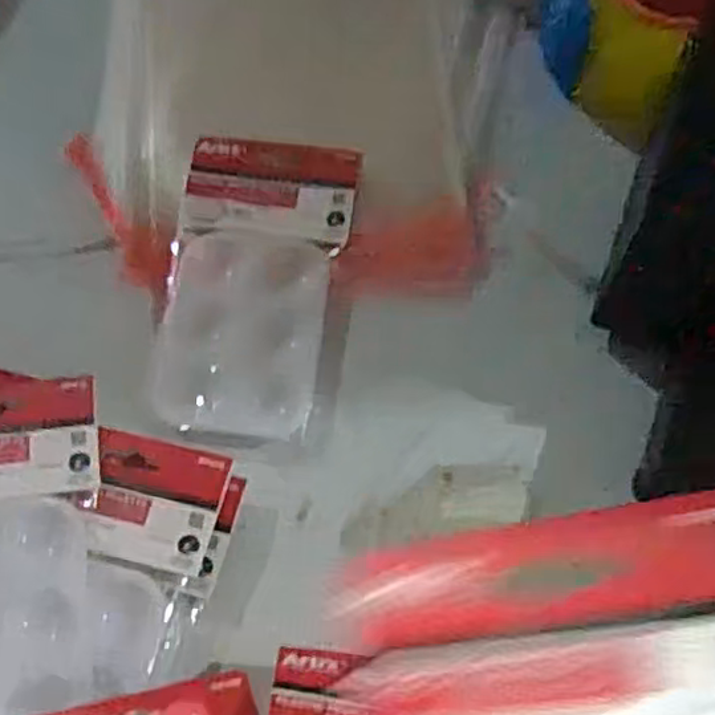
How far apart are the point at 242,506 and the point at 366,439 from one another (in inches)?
3.03

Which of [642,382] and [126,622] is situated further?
[642,382]

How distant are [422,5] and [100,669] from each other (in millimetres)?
456

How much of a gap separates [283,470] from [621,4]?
0.332 meters

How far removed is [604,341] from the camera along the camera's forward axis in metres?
0.456

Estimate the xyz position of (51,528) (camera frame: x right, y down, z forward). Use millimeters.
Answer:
(-147, 82, 378)

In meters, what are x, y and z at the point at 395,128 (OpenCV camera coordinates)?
(0.022, -0.138, 0.533)

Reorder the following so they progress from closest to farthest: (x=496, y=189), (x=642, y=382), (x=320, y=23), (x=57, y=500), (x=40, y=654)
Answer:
(x=40, y=654), (x=57, y=500), (x=642, y=382), (x=496, y=189), (x=320, y=23)

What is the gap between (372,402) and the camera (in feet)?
1.471

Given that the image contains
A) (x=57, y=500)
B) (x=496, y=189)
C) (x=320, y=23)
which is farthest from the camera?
(x=320, y=23)

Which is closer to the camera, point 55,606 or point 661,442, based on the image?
point 55,606

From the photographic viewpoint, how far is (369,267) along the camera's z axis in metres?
0.481

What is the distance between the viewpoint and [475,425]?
17.54 inches

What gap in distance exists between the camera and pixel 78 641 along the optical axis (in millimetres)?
356

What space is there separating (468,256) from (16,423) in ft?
0.869

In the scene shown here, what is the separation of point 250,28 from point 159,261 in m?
0.185

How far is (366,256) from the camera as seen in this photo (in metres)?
0.483

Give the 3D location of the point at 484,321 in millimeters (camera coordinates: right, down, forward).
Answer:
(71, -18, 471)

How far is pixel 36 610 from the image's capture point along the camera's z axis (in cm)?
35.9

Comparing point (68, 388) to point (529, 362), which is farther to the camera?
point (529, 362)

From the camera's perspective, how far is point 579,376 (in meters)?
0.451

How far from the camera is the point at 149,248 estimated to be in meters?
0.483

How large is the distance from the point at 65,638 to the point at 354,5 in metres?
0.438
